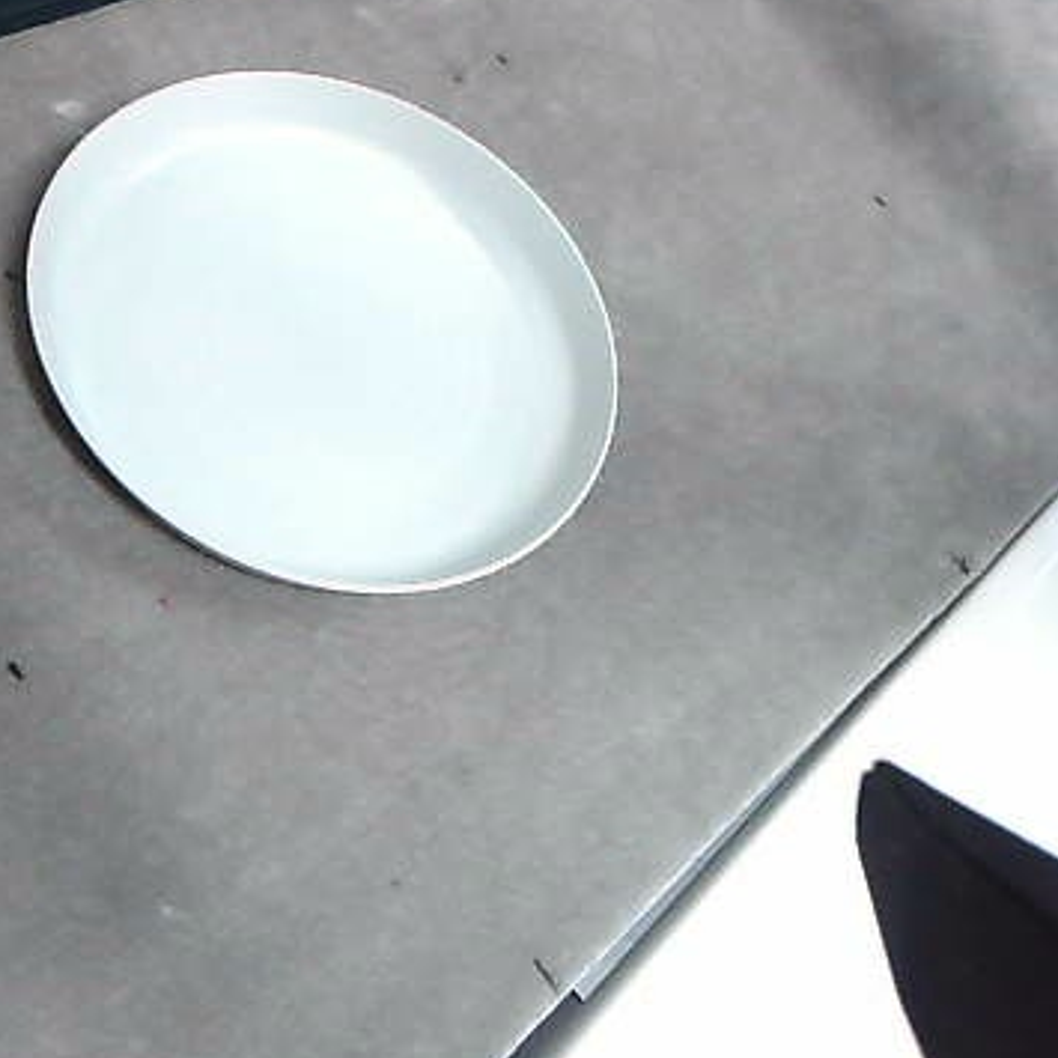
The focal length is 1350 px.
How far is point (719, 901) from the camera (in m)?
0.384
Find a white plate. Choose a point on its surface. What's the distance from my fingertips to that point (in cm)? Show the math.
Where the fingertips would meet: pixel (399, 806), depth: about 12.3 cm
White plate: pixel (323, 332), depth: about 42.6 cm
Forward = object depth - fingertip depth = 42.6 - 12.3 = 30.3 cm
Right of the fingertips: about -2.2 cm
Down from the fingertips: about -7.7 cm
Distance = sqrt(forward^2 + right^2 + down^2) = sqrt(30.3^2 + (-2.2)^2 + (-7.7)^2) = 31.3 cm
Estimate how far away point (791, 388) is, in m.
0.487
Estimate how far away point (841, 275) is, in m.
0.525
